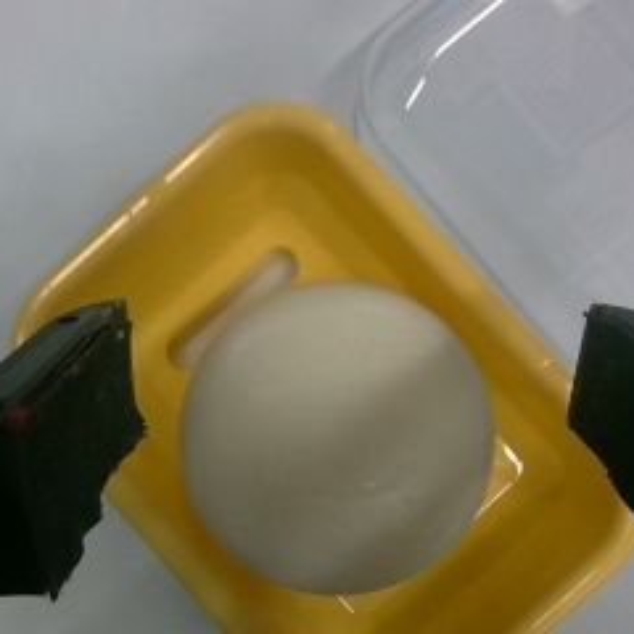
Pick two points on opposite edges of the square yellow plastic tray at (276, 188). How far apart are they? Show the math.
Actual span ≈ 9.7 cm
Edges: (172, 567), (485, 283)
Span in the image = √((485 - 172)² + (567 - 283)²) = 423 px
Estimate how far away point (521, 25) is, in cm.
16.1
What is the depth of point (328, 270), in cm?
15.3
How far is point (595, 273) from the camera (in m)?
0.158
